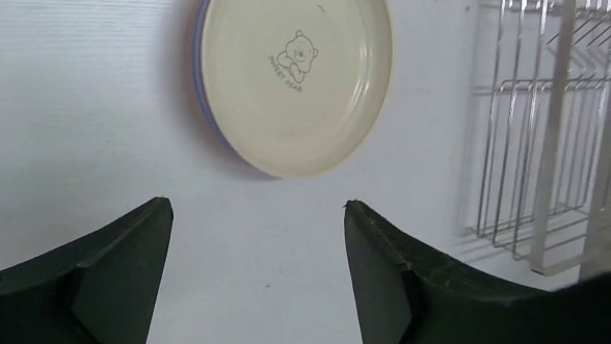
What is the separation between the fingertips and the cream plate located at (296, 51) (centimetres)? Return JSON.
=> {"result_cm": 22.9}
